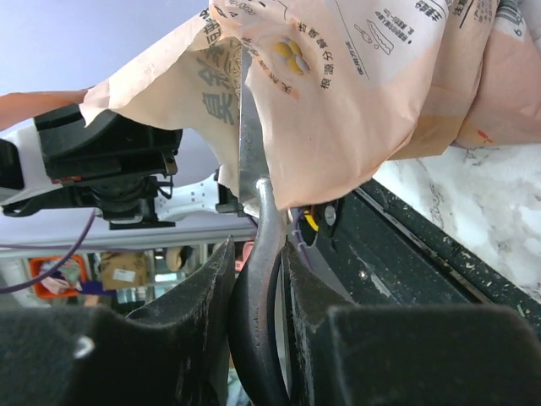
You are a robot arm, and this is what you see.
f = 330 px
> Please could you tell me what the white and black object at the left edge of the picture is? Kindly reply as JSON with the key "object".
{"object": "robot arm"}
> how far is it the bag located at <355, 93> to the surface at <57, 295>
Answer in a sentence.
The bag located at <355, 93> and the surface at <57, 295> are 2587 millimeters apart.
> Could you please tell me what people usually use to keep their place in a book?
A bookmark
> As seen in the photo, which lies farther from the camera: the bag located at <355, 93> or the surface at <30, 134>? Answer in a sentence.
Between the bag located at <355, 93> and the surface at <30, 134>, the more distant from the lens is the surface at <30, 134>.
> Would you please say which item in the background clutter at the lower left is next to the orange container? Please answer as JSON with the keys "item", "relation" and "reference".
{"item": "cardboard box", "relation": "next to", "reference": "orange container"}
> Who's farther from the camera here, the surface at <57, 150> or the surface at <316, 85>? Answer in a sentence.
Comparing how far the surface at <57, 150> and the surface at <316, 85> are from the camera, the farther is the surface at <57, 150>.
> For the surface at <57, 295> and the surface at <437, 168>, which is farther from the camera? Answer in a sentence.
Ranking the surface at <57, 295> and the surface at <437, 168> by depth, the farther comes out as the surface at <57, 295>.
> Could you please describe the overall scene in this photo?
A wrist or gripper camera looks past dark gripper parts and a curved metallic piece towards crumpled, peach-coloured paper packaging with printed Chinese characters. A white and black robot arm is on the left, and a white marbled surface is on the right. In the background, the lower left shows a cluttered area with an orange container and cardboard boxes.
